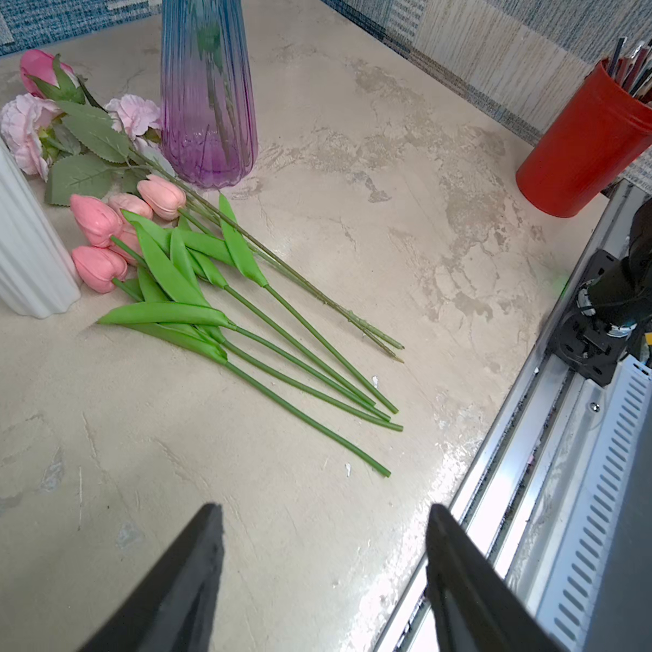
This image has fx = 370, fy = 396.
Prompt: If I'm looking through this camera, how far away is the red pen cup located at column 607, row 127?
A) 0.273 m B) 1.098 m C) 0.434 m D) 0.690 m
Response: C) 0.434 m

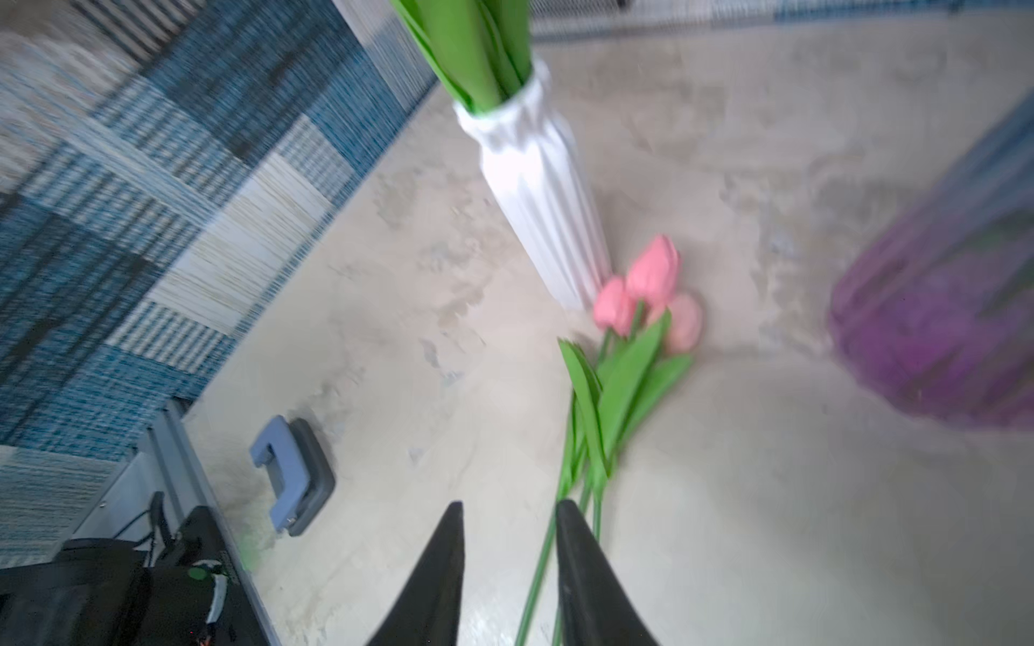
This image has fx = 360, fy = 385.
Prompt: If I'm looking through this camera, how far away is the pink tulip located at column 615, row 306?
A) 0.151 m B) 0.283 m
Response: B) 0.283 m

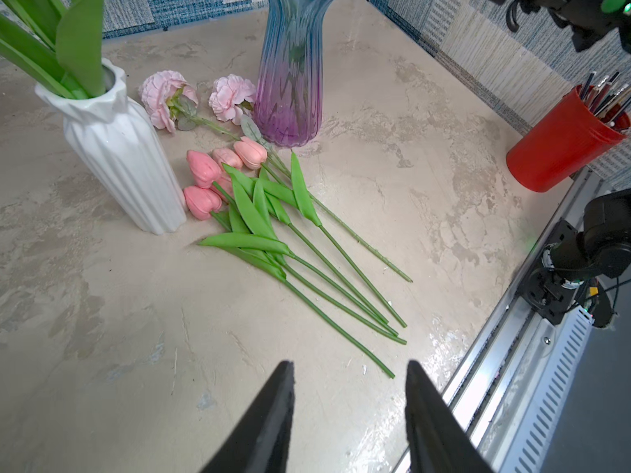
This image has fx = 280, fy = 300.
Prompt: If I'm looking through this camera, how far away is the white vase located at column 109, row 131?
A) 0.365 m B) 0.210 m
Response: B) 0.210 m

